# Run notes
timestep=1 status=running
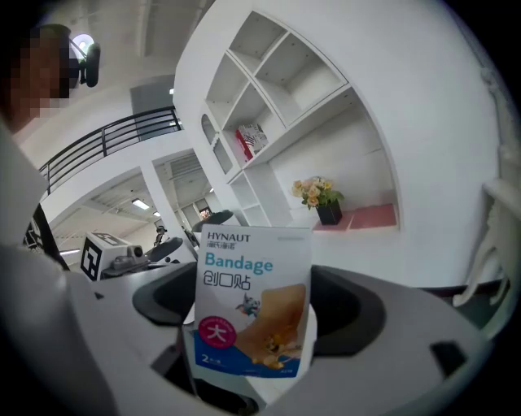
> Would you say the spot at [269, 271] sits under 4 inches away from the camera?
Yes
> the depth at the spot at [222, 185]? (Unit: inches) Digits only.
66.3
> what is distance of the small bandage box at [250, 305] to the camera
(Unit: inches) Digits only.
3.1
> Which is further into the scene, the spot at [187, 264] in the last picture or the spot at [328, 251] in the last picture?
spot at [328, 251] in the last picture
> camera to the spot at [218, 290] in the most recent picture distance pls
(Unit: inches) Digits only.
3.2
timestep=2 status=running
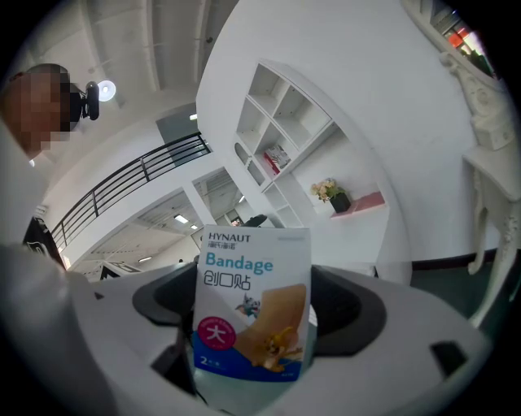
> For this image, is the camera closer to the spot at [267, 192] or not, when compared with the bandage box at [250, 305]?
No
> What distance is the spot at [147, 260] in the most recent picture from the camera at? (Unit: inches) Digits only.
177.7
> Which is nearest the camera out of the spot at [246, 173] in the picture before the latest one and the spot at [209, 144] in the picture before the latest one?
spot at [246, 173] in the picture before the latest one
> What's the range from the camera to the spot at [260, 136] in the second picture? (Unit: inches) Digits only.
47.5
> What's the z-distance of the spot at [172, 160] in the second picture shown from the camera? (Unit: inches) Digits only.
96.4
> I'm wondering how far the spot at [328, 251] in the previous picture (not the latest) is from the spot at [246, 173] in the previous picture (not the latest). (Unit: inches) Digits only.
25.7
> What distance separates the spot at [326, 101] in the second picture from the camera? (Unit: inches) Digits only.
19.5
